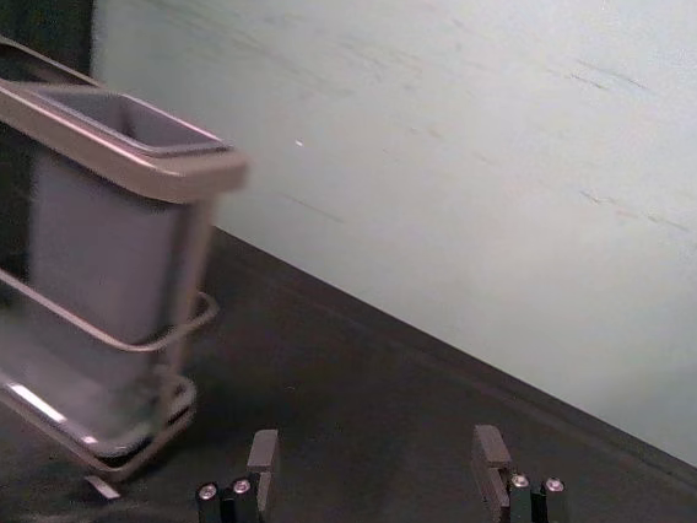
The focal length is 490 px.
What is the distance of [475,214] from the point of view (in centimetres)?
71.2

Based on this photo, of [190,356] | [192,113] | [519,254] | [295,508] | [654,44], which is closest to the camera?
[295,508]

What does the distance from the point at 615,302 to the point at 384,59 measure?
1.552ft

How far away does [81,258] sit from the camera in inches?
7.89

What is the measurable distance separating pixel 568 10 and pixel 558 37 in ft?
0.102

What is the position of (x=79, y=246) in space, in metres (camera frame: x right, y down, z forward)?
(-0.112, -0.006, 0.199)

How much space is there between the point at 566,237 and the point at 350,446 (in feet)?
1.642

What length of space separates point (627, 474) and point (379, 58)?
22.81 inches

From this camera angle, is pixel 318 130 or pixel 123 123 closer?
pixel 123 123

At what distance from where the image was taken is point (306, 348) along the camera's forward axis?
0.380 meters

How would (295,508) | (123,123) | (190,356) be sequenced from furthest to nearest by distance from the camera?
(190,356) → (295,508) → (123,123)

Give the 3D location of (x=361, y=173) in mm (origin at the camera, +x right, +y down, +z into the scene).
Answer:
(20, -136, 750)

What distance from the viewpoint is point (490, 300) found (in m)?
0.744

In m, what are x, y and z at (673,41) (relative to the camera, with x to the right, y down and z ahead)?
(0.382, -0.259, 0.571)

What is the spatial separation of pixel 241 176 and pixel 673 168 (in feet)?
2.011

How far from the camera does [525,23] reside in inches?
24.27

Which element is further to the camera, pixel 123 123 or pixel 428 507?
pixel 428 507

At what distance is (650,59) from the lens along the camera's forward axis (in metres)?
0.583

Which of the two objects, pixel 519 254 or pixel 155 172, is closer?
pixel 155 172

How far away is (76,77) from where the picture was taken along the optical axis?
0.231 metres

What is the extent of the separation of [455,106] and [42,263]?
1.921 feet

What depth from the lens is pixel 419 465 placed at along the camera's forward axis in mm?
315

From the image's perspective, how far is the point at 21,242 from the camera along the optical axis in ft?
1.247
